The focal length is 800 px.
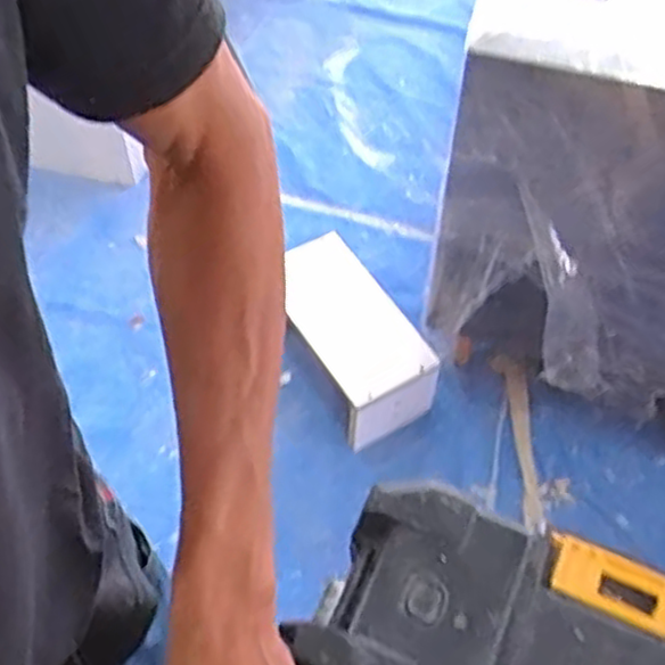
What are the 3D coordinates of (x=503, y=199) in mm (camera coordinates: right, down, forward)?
(262, -203, 1220)

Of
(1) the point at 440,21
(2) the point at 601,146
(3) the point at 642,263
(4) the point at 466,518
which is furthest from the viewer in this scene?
(1) the point at 440,21

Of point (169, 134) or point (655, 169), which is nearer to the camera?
point (169, 134)

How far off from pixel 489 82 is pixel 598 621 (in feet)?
2.809

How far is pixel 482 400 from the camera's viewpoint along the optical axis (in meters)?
1.594

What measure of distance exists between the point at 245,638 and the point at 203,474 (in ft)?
0.271

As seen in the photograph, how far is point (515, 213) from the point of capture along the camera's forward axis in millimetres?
1223

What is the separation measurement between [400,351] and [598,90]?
22.63 inches

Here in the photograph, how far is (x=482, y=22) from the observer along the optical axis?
1122mm

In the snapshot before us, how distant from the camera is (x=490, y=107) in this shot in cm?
112.4

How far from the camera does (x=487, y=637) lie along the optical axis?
1.415ft

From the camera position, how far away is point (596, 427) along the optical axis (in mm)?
1501

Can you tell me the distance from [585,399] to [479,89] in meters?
0.648

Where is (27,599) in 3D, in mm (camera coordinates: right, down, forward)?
(-128, 112, 340)

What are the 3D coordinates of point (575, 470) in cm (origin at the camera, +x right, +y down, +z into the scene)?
(46.5, 26.5, 151.8)

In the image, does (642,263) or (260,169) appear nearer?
(260,169)

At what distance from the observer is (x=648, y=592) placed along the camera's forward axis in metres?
0.457

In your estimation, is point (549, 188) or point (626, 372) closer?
point (549, 188)

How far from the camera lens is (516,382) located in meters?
1.615

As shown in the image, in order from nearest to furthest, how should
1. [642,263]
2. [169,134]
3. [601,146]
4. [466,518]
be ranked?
[169,134]
[466,518]
[601,146]
[642,263]

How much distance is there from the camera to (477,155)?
116.6 centimetres

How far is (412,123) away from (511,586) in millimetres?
1809

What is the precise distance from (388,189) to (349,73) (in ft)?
1.739
